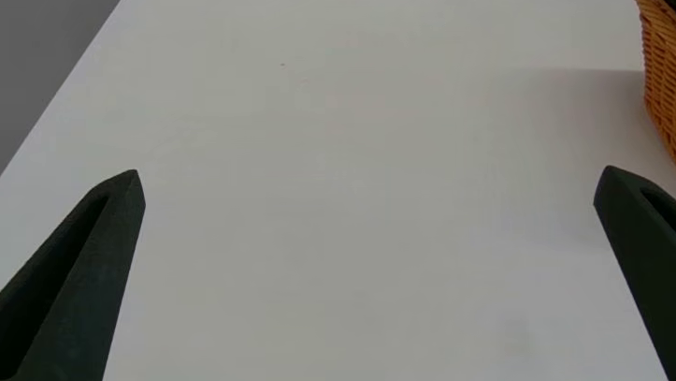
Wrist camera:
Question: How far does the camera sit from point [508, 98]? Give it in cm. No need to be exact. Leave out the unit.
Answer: 49

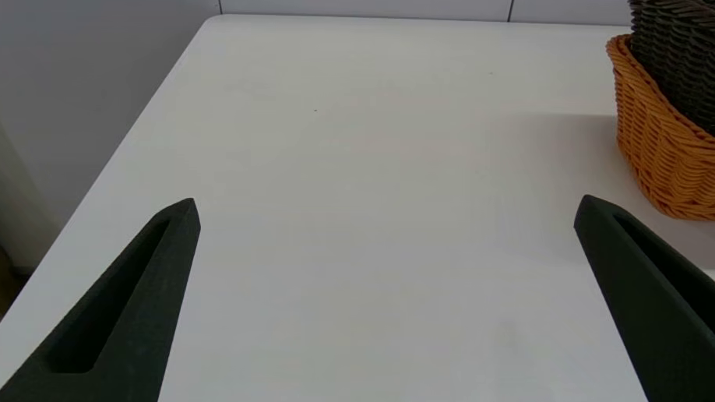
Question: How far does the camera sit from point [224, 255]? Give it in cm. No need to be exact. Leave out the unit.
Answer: 37

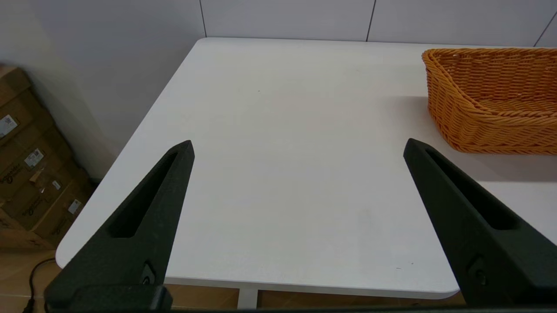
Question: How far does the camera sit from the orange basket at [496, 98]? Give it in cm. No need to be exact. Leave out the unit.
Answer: 50

